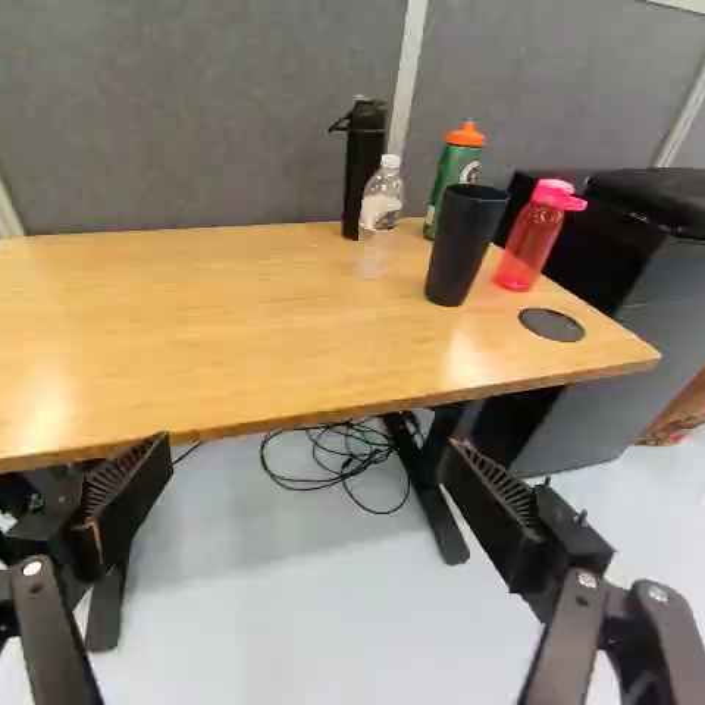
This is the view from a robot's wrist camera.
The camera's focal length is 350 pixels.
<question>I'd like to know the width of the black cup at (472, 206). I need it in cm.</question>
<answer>7.5 centimetres</answer>
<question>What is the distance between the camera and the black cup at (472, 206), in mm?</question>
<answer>457 millimetres</answer>
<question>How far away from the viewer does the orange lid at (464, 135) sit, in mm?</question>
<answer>639 millimetres</answer>
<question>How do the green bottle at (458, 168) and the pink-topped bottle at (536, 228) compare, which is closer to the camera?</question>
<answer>The pink-topped bottle</answer>
